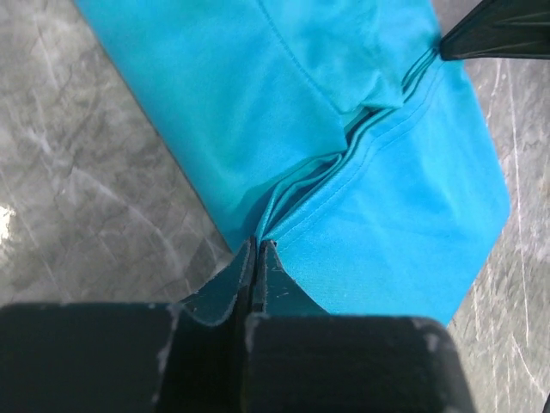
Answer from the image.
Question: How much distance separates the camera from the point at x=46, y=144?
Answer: About 0.129 m from the camera.

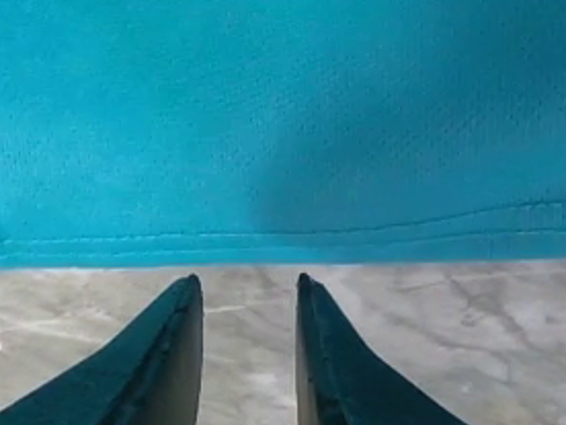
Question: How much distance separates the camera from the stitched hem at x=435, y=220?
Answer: About 0.174 m from the camera.

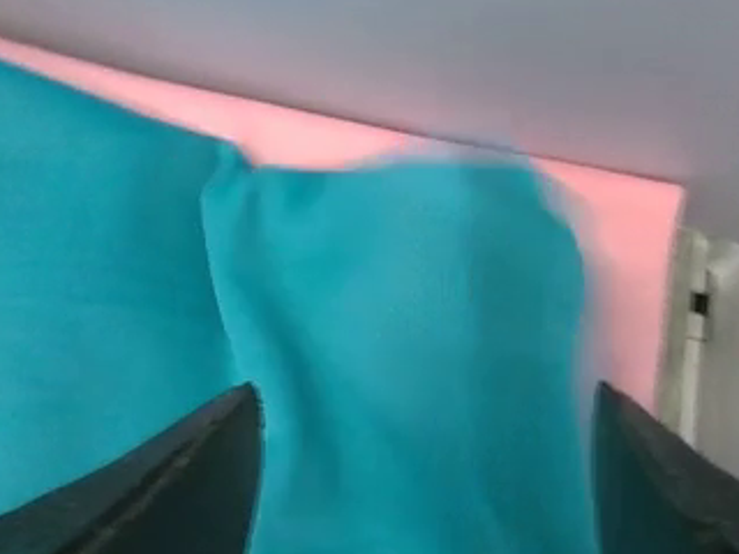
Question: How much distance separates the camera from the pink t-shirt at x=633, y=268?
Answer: About 0.295 m from the camera.

